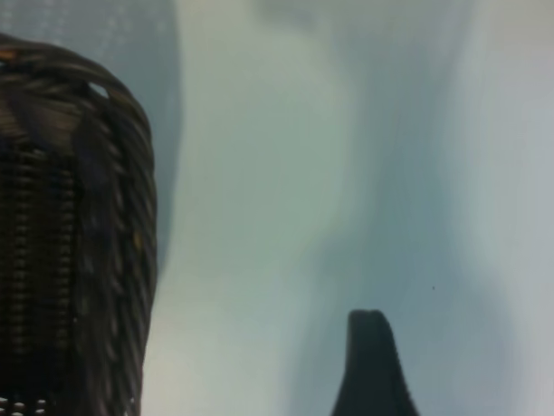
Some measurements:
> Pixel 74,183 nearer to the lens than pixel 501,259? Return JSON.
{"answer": true}
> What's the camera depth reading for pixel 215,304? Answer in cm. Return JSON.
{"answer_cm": 27}
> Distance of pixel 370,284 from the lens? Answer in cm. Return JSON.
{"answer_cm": 28}
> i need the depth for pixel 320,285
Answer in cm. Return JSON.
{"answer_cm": 27}
